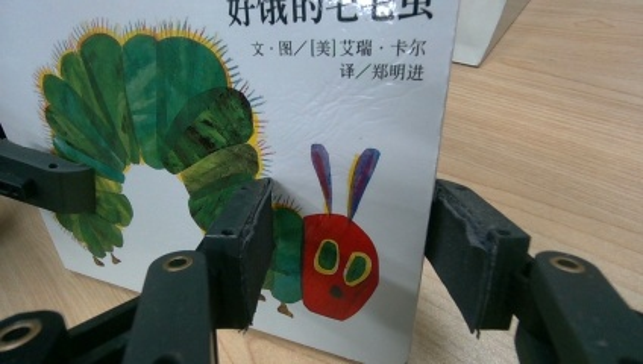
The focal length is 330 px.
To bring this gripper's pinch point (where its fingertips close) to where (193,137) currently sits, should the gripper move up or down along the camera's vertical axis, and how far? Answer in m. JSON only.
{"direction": "up", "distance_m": 0.019}

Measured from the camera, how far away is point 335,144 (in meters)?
0.082

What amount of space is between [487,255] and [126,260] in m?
0.144

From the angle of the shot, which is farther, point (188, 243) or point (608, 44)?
point (608, 44)

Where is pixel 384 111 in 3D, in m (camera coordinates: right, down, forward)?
(0.015, -0.016, 0.076)

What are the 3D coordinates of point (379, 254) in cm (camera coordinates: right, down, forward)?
(1.6, 2.0, 8.9)

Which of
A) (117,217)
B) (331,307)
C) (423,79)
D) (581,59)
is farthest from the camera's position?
(581,59)

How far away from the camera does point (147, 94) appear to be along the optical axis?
0.095 metres

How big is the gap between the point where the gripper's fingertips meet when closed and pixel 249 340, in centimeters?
7.7

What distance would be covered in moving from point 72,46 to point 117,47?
18mm

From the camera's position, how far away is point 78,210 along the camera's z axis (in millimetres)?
123

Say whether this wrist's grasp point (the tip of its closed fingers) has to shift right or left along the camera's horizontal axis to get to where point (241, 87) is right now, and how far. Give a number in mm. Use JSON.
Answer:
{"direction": "left", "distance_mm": 29}

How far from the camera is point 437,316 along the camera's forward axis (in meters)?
0.130

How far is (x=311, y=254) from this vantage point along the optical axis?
0.312 ft

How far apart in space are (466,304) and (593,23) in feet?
0.796

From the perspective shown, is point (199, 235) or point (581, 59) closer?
point (199, 235)

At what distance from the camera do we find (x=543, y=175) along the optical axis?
15.7 centimetres

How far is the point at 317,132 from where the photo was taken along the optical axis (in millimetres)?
83

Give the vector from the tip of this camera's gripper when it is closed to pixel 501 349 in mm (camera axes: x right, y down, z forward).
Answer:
(57, 54, 6)

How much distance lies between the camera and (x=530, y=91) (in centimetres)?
19.1

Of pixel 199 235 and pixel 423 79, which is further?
pixel 199 235

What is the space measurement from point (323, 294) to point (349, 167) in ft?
0.134

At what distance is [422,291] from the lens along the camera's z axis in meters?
0.137

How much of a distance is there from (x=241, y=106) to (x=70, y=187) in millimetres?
76

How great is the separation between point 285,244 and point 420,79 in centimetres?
5.8

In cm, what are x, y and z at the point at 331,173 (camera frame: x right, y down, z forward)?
(0.3, -0.2, 8.5)

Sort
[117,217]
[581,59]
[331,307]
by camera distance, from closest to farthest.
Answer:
[331,307] → [117,217] → [581,59]
